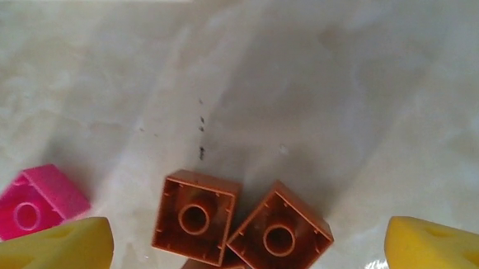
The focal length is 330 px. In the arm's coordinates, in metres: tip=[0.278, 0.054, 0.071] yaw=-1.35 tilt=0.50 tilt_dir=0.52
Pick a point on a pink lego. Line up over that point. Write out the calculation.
Pink lego: pixel (34, 208)
Spot straight below the gripper: (264, 199)
Error right in the picture: about -0.108 m
Error up in the picture: about -0.008 m
Picture right, in the arm's axes = (cos(yaw), sin(yaw)) = (cos(-1.35), sin(-1.35)) = (0.219, -0.976)
Picture up, in the arm's axes = (-sin(yaw), cos(yaw)) = (0.976, 0.219)
Move = error right * picture right + error up * picture up = -0.108 * (0.219, -0.976) + (-0.008) * (0.976, 0.219) = (-0.031, 0.104) m
New position = tip + move = (0.278, 0.054) + (-0.031, 0.104) = (0.247, 0.158) m
Length of the move = sqrt((-0.031)^2 + 0.104^2) = 0.109 m
Lined up to begin with (within 0.02 m)? 0.109 >= 0.02, so no
